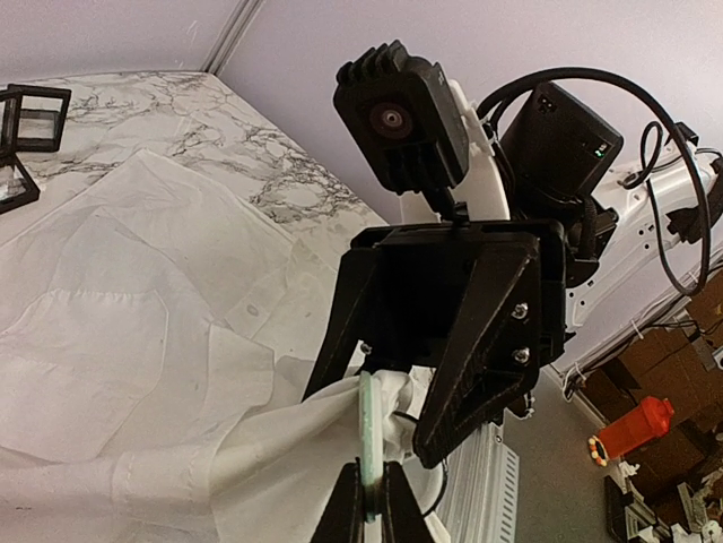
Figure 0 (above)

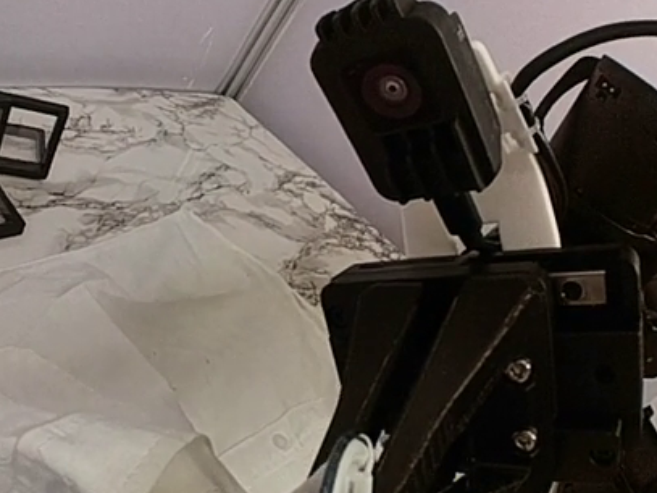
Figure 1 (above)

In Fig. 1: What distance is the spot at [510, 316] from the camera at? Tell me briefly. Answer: I'd estimate 0.124 metres.
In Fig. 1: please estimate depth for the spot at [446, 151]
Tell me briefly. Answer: It's roughly 0.131 metres from the lens.
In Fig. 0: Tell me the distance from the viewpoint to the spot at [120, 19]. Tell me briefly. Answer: Close to 0.405 metres.
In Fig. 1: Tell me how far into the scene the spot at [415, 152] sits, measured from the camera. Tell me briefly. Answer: Maybe 0.135 metres.
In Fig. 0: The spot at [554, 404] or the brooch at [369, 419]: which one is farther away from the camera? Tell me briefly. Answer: The spot at [554, 404].
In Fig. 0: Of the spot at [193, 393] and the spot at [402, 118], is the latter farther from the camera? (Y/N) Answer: N
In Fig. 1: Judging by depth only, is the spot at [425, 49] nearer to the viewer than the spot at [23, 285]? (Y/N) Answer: Y
